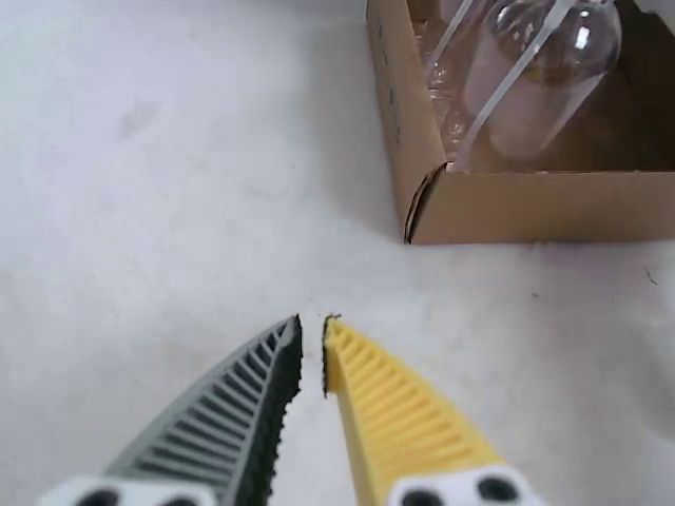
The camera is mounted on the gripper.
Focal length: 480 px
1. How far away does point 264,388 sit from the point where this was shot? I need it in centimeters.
The depth is 9.9 cm.
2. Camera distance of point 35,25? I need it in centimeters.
27.9 cm.
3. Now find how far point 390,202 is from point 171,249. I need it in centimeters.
Roughly 10.2 cm.
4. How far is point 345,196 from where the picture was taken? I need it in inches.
The depth is 9.0 in.
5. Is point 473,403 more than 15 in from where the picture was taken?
No
